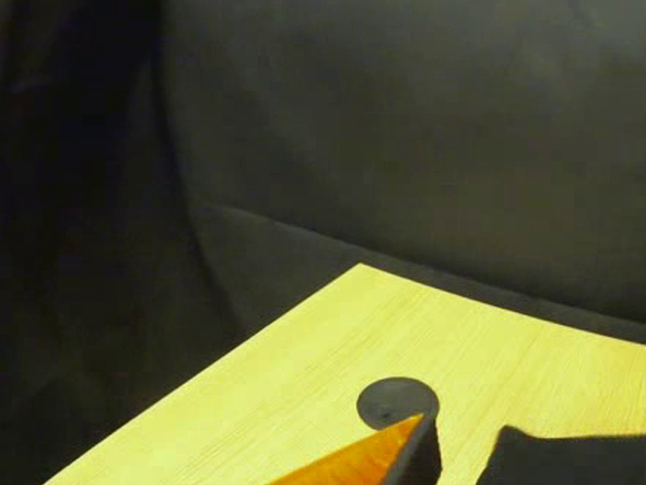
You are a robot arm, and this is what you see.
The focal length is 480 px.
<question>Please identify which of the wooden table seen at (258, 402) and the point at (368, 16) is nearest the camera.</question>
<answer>wooden table seen at (258, 402)</answer>
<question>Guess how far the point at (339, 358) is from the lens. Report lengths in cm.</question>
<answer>30.0</answer>
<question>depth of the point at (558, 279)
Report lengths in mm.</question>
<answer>325</answer>
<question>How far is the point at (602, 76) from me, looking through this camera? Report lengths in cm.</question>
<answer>24.5</answer>
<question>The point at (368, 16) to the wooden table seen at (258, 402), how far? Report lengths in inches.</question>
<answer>13.2</answer>
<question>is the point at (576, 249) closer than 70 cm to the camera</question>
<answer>Yes</answer>
